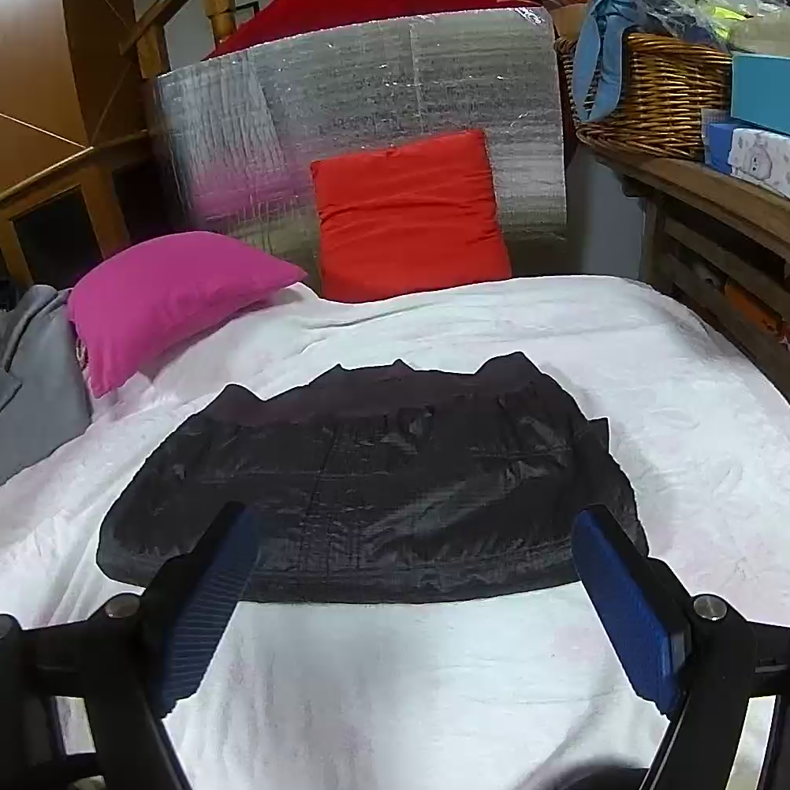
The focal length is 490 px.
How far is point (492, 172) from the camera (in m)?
1.08
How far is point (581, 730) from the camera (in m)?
0.26
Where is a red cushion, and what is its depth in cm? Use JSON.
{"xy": [408, 219], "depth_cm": 99.5}
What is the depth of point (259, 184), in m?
1.10
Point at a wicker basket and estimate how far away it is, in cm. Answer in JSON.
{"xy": [671, 77], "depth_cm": 58.6}
